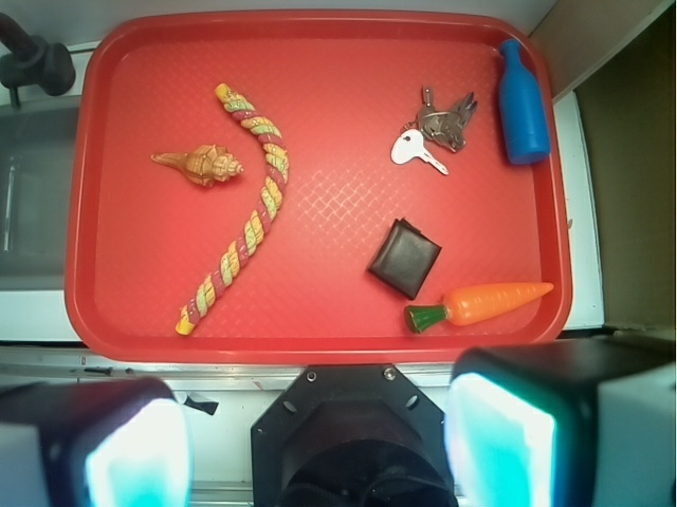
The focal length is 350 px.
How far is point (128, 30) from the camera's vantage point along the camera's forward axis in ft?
0.953

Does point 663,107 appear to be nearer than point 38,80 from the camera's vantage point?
Yes

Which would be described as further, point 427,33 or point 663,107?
point 427,33

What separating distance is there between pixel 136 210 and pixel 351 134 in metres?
0.191

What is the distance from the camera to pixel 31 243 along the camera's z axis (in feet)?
0.970

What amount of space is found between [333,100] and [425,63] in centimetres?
8.9

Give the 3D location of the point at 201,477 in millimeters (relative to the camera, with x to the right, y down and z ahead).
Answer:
(-97, 177, 270)

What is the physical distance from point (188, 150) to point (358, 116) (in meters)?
0.146

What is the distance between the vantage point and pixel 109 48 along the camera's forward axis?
0.948ft

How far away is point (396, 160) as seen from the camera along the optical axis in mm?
289

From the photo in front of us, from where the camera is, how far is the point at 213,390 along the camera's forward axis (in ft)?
0.902

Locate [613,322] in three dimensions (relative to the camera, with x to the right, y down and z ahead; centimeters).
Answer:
(25.2, 5.5, 28.3)

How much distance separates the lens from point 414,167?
29.0cm

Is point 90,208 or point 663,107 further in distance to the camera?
point 90,208

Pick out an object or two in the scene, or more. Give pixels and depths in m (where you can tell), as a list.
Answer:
- red tray [317, 343]: 0.274 m
- rope [268, 202]
- shell [201, 165]: 0.265 m

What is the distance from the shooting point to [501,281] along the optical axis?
0.933 ft

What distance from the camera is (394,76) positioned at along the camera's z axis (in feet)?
0.974
